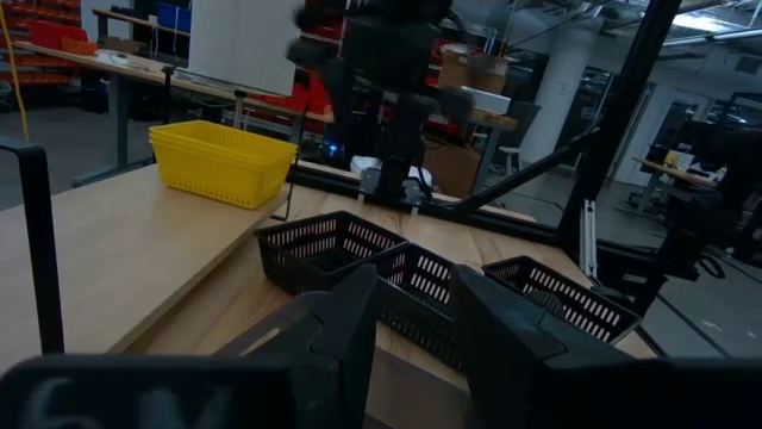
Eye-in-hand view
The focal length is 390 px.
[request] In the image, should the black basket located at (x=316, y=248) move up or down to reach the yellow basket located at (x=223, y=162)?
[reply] up
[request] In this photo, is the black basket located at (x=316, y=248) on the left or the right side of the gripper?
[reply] left
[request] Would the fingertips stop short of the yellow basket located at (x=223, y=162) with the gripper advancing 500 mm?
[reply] no
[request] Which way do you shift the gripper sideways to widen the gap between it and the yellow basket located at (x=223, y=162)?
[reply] right
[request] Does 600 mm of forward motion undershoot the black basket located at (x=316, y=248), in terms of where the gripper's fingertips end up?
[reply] no
